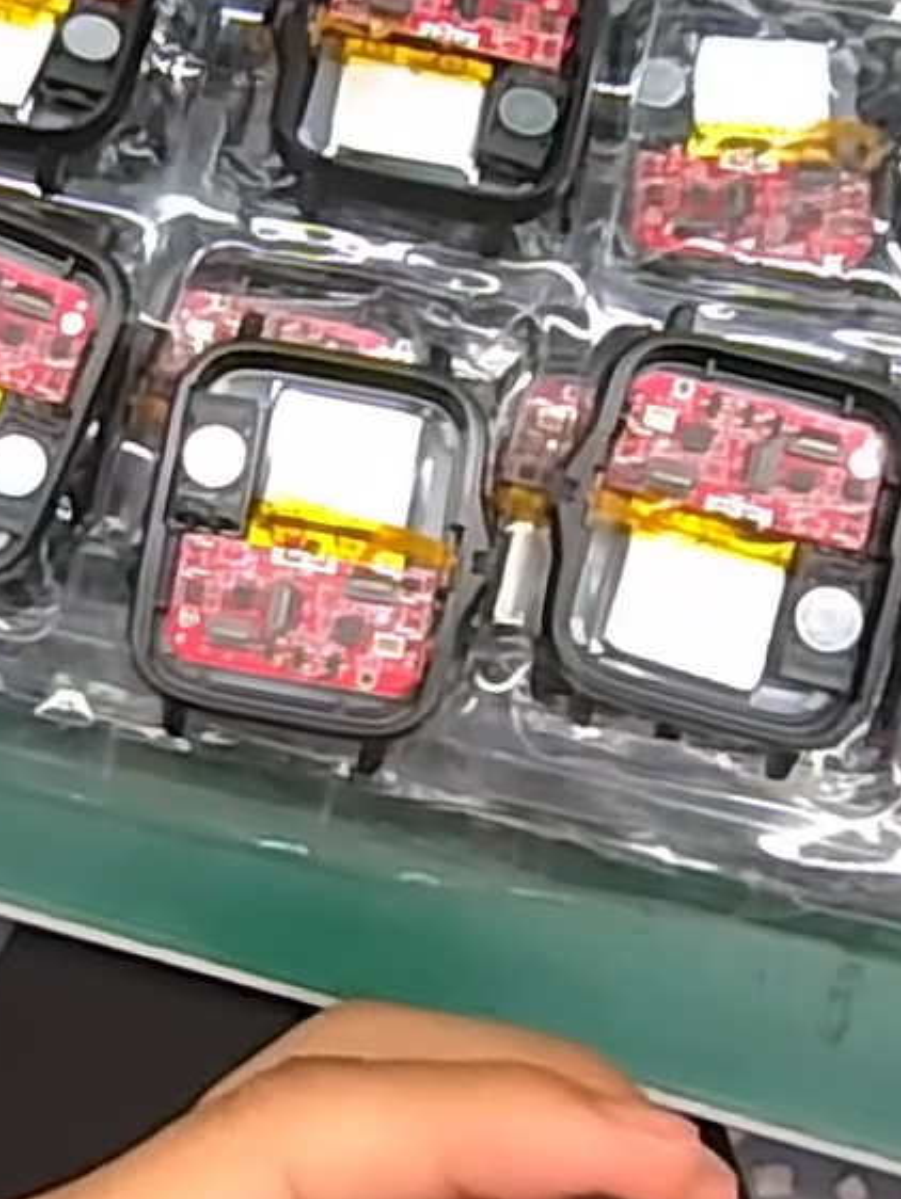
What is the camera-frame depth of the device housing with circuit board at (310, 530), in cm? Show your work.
Edge pixels: (361, 359), (361, 766)
Actual size across the line of sight ≈ 4.7 cm
Apparent size = 766 - 359 = 407 px
Focal length ≈ 1480 px
Depth = focal length × actual size / apparent size = 1480 × 4.7 / 407 = 17.1 cm
